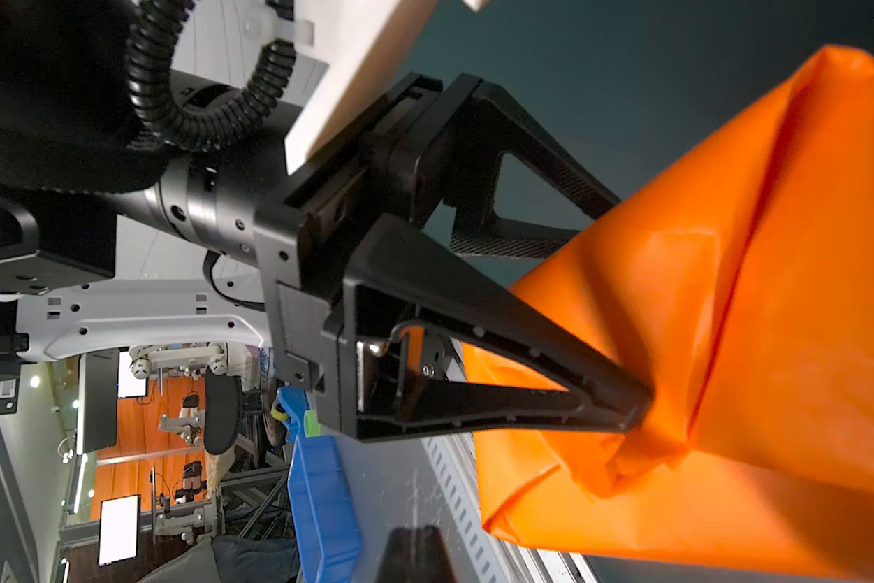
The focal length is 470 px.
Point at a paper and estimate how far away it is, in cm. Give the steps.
Position in the image: (845, 353)
Endpoints: (764, 572), (797, 70)
Size in the image = √((797 − 764)² + (572 − 70)²) = 503 px
Real size ≈ 9.9 cm
Distance from the camera = focal length × real size / size in the image = 470 × 9.9 / 503 = 9.3 cm
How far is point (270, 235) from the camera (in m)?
0.115
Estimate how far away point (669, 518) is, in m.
0.115
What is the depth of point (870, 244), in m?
0.084
